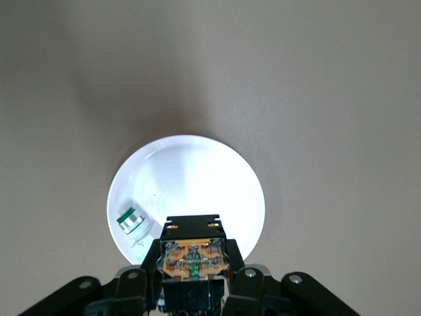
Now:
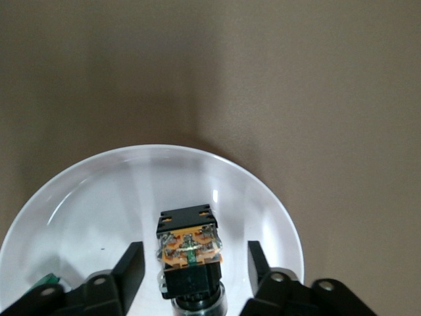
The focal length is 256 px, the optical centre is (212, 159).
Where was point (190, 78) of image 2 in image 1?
[193, 101]
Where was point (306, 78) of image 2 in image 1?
[255, 94]
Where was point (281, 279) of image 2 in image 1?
on the gripper
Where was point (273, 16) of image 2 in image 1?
[234, 64]
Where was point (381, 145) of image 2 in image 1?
[306, 127]
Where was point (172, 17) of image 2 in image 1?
[181, 72]
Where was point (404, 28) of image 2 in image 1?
[308, 62]
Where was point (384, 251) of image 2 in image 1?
[319, 191]
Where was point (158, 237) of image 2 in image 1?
moved
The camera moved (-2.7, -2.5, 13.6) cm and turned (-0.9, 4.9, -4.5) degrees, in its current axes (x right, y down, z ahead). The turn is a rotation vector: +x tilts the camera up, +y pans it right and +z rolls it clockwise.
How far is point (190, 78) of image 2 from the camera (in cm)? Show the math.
In image 1: (193, 101)
Lens distortion: small
With the camera's turn undone = (193, 101) rotated by (0.9, -4.9, 4.5) degrees = (176, 94)
Parallax in y = 94 - 78 = 16 px
Pixels from centre = 94 - 159 = -65 px
Depth = (focal length × move down - pixels from centre × move ahead) / parallax = (256 × (-2.5) - (-65) × 13.6) / 16 = (-640 - (-884)) / 16 = 244 / 16 = 15.2 cm
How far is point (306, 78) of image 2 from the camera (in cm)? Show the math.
In image 1: (255, 94)
Lens distortion: small
With the camera's turn undone = (255, 94) rotated by (0.9, -4.9, 4.5) degrees = (238, 93)
Parallax in x = 238 - 306 = -68 px
Pixels from centre = 238 - 212 = 26 px
Depth = (focal length × move right - pixels from centre × move ahead) / parallax = (256 × (-2.7) - 26 × 13.6) / (-68) = (-691.2 - 353.6) / (-68) = -1044.8 / (-68) = 15.4 cm
